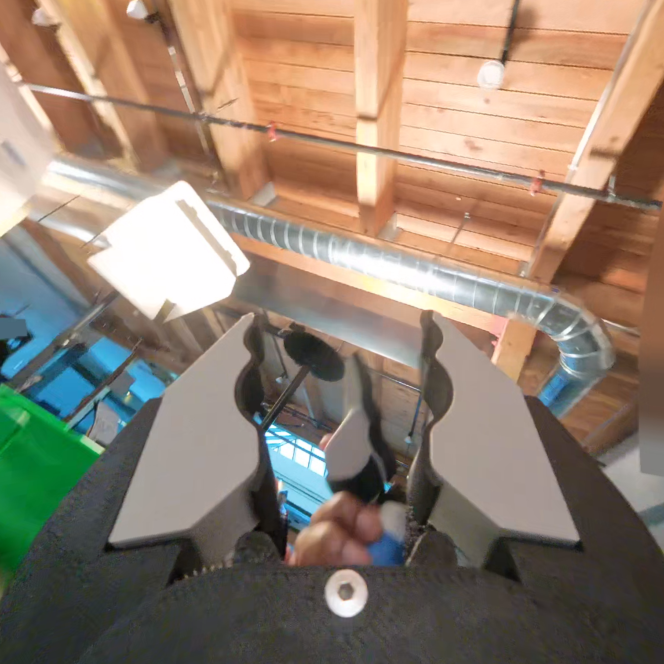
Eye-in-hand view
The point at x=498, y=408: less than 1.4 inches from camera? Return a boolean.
false

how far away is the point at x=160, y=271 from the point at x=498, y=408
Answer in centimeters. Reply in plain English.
Measured in 3D, the distance from the point at x=498, y=408 to the point at x=160, y=271 is 87.8 centimeters.

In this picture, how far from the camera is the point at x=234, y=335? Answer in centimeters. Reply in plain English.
The point at x=234, y=335 lies at roughly 11.7 centimeters from the camera.

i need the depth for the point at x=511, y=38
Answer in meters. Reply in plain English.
The depth of the point at x=511, y=38 is 1.873 meters.

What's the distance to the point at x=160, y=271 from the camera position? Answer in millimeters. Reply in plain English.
The point at x=160, y=271 appears at a camera distance of 835 millimeters.

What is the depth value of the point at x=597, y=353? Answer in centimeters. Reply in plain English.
From where the picture was taken, the point at x=597, y=353 is about 190.0 centimeters away.

